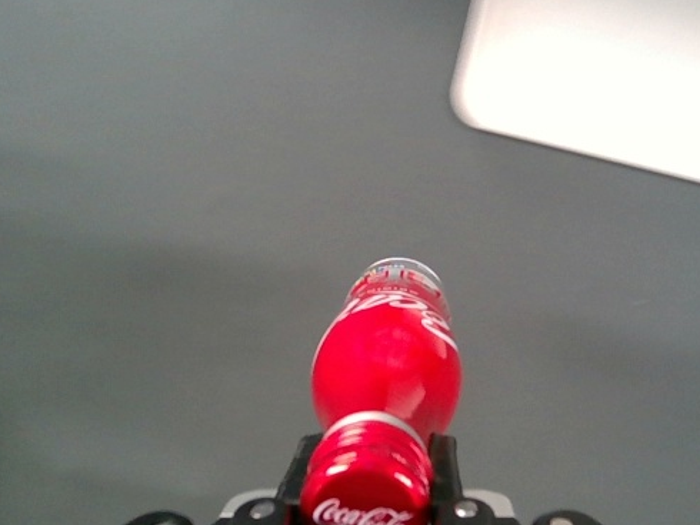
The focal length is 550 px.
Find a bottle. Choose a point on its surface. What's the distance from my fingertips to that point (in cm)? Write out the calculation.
Where the fingertips would meet: pixel (370, 466), depth ≈ 15.5 cm
Bottle: pixel (387, 370), depth ≈ 15.7 cm
Ahead = object depth − fingertip depth = 15.7 − 15.5 = 0.2 cm
Right of the fingertips ≈ 0.5 cm
Down from the fingertips ≈ -2.7 cm
Distance = √(ahead² + right² + down²) = √(0.2² + 0.5² + (-2.7)²) = 2.8 cm
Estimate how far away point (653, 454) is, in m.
0.649
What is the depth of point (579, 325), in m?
0.615
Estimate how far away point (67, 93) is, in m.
0.563
